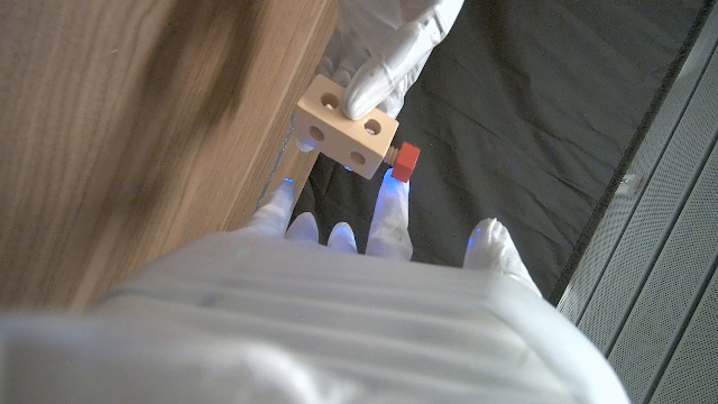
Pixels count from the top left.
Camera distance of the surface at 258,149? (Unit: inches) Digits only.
14.6

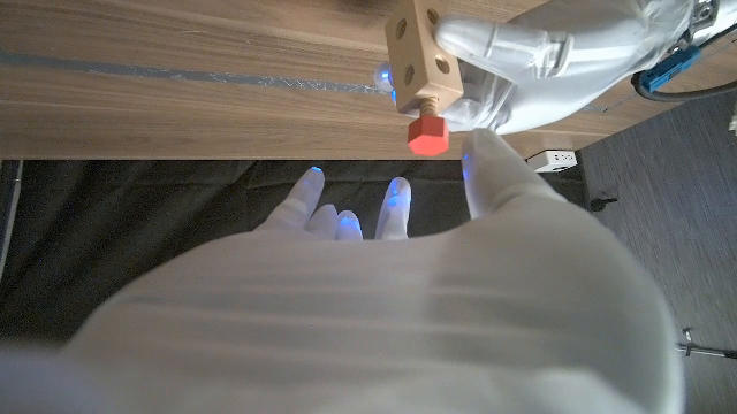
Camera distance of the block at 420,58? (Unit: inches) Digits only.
6.1

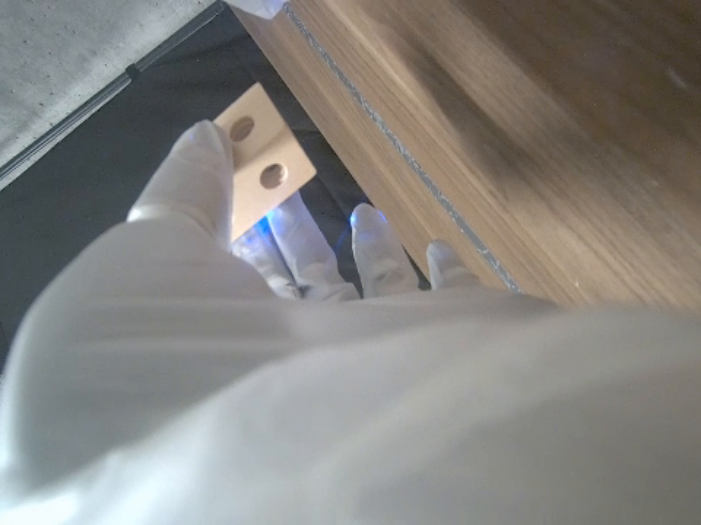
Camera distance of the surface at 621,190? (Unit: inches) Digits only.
5.4

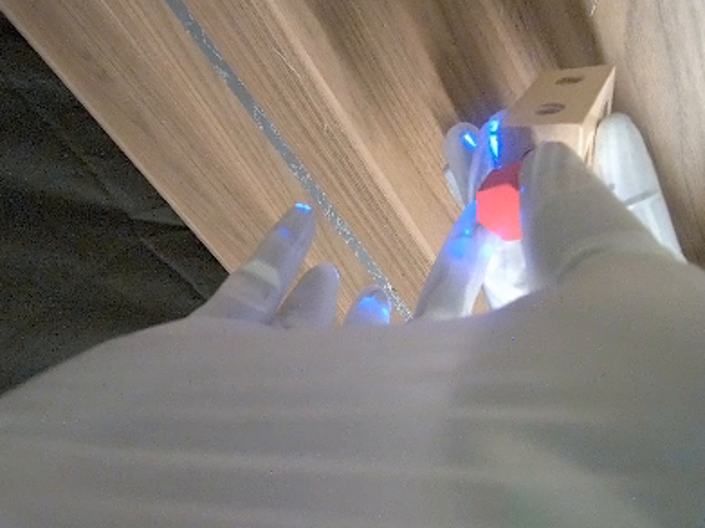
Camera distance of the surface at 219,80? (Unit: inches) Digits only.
15.9

